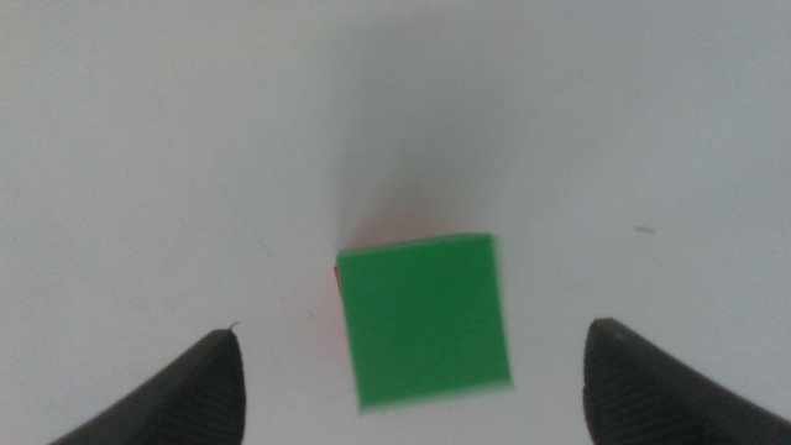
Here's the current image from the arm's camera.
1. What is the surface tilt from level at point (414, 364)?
4°.
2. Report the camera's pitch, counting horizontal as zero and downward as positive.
87°.
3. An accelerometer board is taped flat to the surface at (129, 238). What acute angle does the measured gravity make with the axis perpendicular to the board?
0°.
